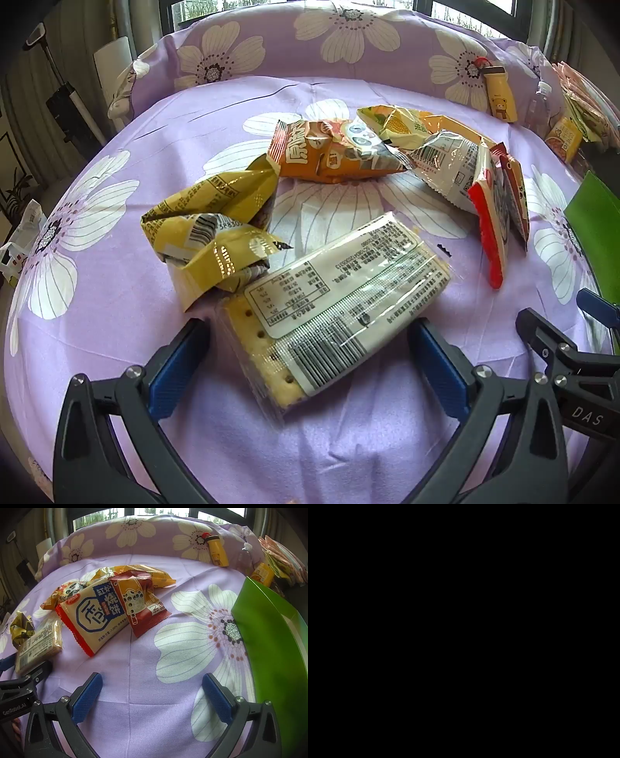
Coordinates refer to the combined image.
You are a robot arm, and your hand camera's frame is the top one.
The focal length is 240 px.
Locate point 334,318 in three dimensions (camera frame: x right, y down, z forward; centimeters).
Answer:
(1.0, 2.6, 9.1)

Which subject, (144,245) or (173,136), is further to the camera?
(173,136)

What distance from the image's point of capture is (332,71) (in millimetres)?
377

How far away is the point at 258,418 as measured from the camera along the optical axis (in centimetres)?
7.8

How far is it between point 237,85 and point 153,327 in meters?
0.388

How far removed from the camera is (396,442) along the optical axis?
0.226 ft

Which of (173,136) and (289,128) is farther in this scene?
(173,136)

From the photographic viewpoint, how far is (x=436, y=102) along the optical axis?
1.003ft

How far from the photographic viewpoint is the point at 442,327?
10.3cm

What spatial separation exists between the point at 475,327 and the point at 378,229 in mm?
77

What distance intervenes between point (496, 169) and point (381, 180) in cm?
9.2

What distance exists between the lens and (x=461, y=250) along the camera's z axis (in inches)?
5.19

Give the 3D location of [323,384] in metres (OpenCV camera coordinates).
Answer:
(0.005, 0.047, 0.077)

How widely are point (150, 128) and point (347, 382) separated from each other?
13.93 inches

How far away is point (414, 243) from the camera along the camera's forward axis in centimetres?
11.2

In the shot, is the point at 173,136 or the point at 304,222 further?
the point at 173,136

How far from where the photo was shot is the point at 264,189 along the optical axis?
9.1cm
